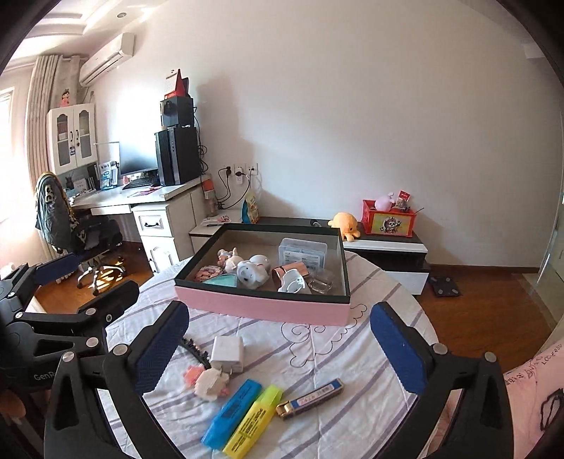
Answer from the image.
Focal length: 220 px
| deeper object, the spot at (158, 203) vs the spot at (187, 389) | the spot at (158, 203) |
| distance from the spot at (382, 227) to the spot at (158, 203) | 4 feet |
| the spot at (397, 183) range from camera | 4 feet |
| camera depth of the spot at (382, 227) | 4 feet |
